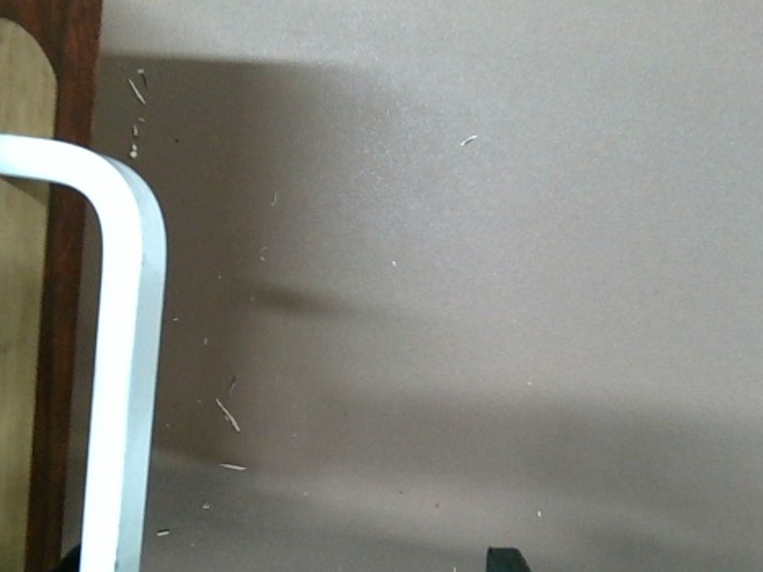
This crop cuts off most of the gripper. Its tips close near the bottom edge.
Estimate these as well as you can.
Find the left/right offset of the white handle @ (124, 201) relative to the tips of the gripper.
27 millimeters to the left

